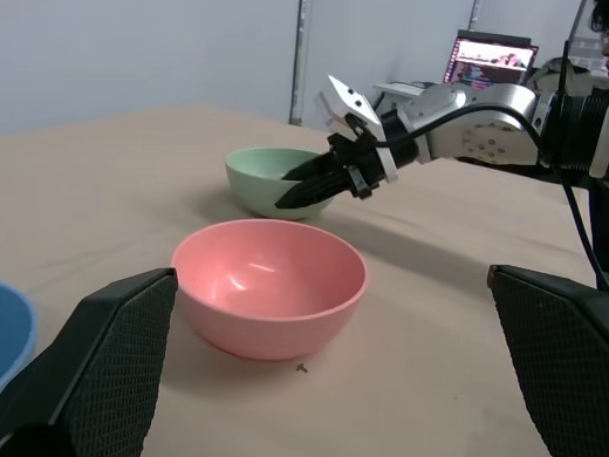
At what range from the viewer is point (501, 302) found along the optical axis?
98mm

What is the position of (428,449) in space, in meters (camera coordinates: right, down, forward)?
(0.068, 0.122, 0.252)

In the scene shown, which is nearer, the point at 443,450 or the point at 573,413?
the point at 573,413

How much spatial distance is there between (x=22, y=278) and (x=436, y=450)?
12.56 inches

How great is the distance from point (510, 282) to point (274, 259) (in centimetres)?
28.9

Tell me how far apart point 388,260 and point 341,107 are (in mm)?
149

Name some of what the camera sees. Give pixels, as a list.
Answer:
- lit screen [490, 59]

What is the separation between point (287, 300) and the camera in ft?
1.131

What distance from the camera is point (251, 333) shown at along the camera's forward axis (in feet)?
0.849

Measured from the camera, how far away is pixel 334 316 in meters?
0.267

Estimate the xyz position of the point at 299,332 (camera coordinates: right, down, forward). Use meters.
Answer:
(-0.003, 0.059, 0.262)

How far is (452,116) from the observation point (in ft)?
1.256

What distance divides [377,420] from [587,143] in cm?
26.1

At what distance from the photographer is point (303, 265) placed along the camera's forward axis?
364 millimetres

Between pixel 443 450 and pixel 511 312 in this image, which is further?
pixel 443 450

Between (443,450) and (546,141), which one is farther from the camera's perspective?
(546,141)

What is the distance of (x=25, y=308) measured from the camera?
25.1 cm

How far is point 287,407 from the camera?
0.264 m
